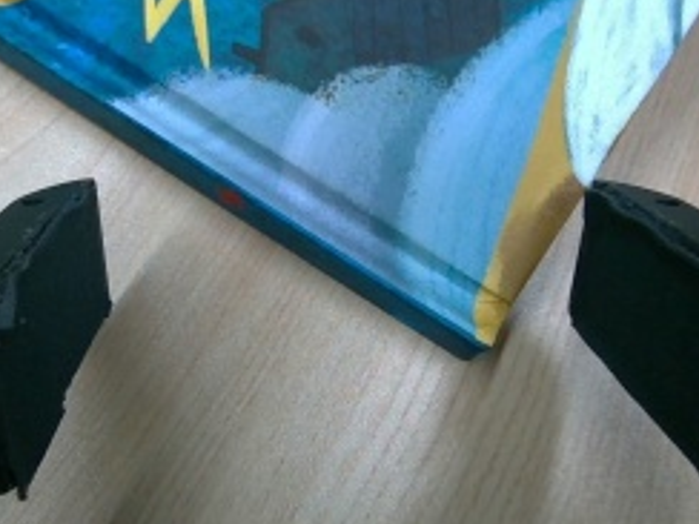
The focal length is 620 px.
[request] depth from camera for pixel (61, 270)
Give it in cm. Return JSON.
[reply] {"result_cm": 7.6}
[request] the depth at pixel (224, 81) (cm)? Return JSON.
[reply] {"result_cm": 11.5}
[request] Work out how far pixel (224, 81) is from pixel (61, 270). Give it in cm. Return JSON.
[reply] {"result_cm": 5.4}
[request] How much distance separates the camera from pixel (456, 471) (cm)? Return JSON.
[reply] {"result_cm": 10.1}
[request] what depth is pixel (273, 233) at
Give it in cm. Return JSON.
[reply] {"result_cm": 11.1}
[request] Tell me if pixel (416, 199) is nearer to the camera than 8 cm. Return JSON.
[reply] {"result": false}
